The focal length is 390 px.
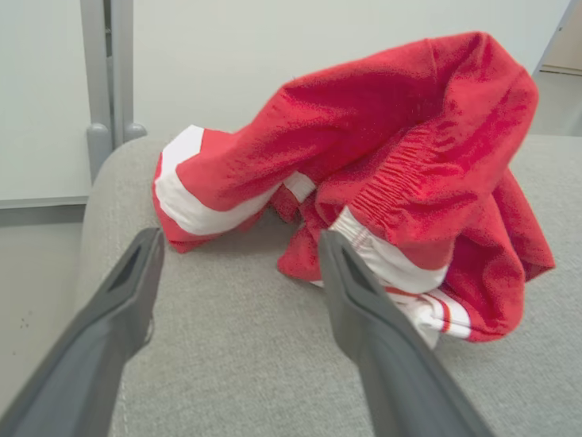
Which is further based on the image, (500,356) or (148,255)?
(500,356)

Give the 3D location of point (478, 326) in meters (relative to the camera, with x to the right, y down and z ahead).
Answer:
(0.093, 0.055, 0.214)

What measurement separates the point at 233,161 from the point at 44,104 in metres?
0.558

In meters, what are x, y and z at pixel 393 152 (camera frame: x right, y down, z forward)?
(0.050, -0.033, 0.206)

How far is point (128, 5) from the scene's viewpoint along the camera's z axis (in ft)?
1.874

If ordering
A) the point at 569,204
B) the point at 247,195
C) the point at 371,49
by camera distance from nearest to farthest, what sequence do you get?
the point at 247,195 < the point at 569,204 < the point at 371,49

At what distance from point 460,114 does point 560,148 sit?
51.3 centimetres

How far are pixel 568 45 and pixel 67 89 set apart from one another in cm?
353.6

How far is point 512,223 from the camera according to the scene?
0.770 feet

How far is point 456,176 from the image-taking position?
19.0 cm

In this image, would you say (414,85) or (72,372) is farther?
(414,85)

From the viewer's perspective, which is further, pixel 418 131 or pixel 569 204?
pixel 569 204

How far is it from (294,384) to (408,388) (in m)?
0.159

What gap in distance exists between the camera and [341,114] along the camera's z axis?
22.1cm

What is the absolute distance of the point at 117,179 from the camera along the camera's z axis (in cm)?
37.6

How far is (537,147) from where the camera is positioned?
58.3cm

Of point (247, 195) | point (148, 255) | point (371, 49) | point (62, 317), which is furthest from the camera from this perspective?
point (371, 49)

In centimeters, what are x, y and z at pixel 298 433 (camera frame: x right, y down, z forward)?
(0.3, 10.6, 19.7)

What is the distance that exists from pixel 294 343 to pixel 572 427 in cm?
15.6

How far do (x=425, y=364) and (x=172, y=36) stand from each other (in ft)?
2.239

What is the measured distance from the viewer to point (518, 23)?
906 mm

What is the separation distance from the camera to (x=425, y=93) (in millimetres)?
207

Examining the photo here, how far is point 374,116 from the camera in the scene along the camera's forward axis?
0.222 metres
